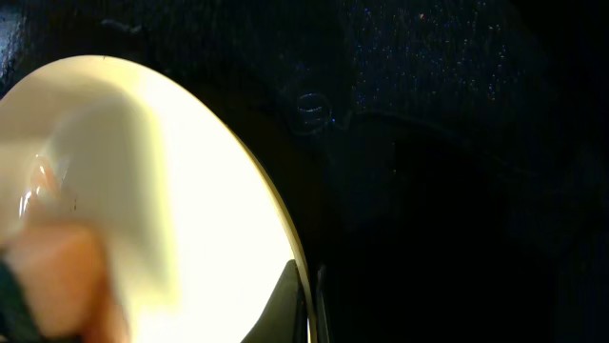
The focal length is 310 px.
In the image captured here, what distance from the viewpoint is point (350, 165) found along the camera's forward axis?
9.1cm

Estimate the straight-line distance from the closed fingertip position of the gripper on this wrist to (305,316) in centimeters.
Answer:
3.1

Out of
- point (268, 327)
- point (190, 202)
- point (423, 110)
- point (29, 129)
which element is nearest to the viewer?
point (268, 327)

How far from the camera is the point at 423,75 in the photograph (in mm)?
82

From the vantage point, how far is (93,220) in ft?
0.454

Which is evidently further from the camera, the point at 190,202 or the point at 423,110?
the point at 190,202

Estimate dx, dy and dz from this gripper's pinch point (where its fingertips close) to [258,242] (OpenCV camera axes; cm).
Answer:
(-1.4, -1.0, 1.0)

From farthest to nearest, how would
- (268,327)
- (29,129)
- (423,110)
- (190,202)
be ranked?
(29,129)
(190,202)
(423,110)
(268,327)

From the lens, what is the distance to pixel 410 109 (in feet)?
0.274

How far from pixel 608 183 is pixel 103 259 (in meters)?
0.175

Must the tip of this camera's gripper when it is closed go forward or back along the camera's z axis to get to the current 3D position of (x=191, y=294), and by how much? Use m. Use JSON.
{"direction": "forward", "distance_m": 0.023}

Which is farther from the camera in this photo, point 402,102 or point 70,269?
point 70,269

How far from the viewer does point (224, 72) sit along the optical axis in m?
0.107

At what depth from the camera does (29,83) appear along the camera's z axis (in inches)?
5.30

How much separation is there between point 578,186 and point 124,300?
16.2cm

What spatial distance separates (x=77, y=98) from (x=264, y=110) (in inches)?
3.59

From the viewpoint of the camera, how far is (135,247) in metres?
0.129

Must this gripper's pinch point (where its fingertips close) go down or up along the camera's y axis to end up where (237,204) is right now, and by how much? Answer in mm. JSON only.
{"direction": "up", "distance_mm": 23}

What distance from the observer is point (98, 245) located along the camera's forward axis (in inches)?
5.39

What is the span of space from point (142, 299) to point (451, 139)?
131mm

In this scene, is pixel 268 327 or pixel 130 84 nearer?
pixel 268 327

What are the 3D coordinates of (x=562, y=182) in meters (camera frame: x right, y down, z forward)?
(0.062, 0.003, 0.072)

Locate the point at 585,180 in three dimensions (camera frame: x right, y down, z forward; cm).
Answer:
(6.5, 0.2, 7.0)

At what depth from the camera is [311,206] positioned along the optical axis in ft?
0.319

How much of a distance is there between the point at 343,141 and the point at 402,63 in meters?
0.027

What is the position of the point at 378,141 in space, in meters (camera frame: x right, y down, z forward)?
(0.022, -0.008, 0.088)

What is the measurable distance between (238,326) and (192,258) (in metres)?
0.030
